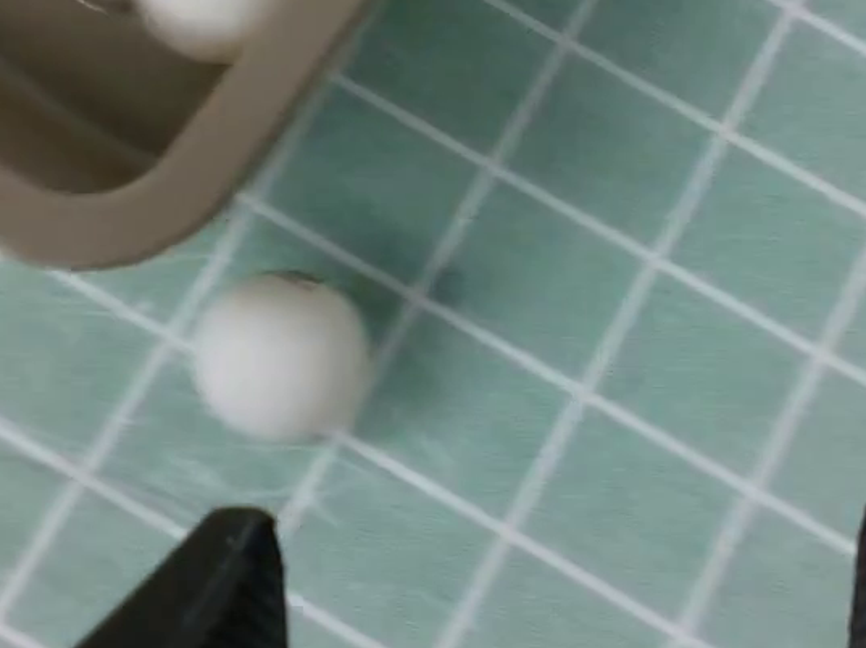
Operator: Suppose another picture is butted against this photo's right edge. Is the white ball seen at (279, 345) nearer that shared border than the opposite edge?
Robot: No.
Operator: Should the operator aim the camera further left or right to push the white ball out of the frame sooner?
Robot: Right.
